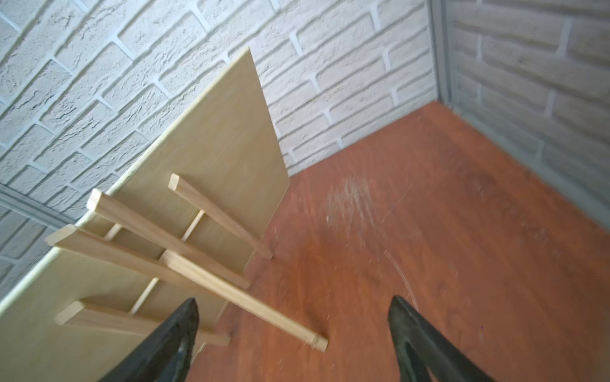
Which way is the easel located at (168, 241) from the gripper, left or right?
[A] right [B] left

[B] left

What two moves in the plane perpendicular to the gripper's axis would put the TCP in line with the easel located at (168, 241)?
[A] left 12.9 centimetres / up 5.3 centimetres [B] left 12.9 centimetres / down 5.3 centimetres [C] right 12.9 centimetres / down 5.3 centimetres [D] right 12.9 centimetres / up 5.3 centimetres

[B] left 12.9 centimetres / down 5.3 centimetres

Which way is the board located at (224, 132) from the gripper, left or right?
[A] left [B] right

[A] left

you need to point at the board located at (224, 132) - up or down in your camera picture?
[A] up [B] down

[A] up

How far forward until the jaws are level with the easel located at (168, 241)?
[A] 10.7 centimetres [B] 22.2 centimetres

[A] 10.7 centimetres

